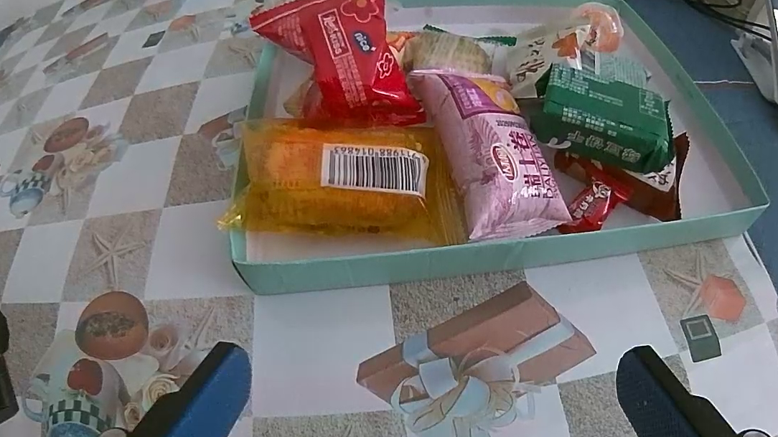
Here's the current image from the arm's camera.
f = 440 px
Would the NumPy slice img[:, :img.shape[1] // 2] include the green packet at <607, 120>?
no
Which vertical edge of the frame is the closest one to the pink packet at <512, 198>, right or left?
right
With pixel rows counted downward from the top edge, which has the smaller row number, the green packet at <607, 120> or the pink packet at <512, 198>?
the green packet
